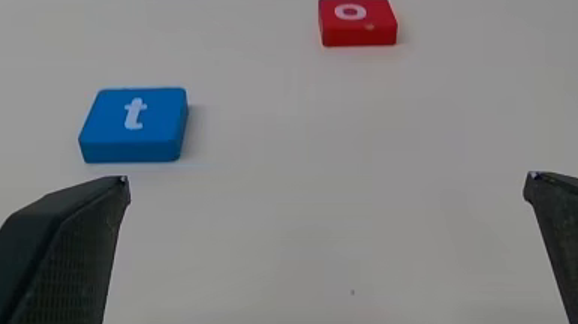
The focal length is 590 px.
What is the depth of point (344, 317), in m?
0.135
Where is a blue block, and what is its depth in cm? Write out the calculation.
Position in the image: (134, 125)
Endpoints: (84, 126), (185, 126)
Span in the image = 185 - 84 = 101 px
True span ≈ 3.1 cm
Distance = focal length * true span / span in the image = 590 * 3.1 / 101 = 18.1 cm
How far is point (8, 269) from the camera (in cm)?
6.7
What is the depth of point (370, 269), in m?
0.145
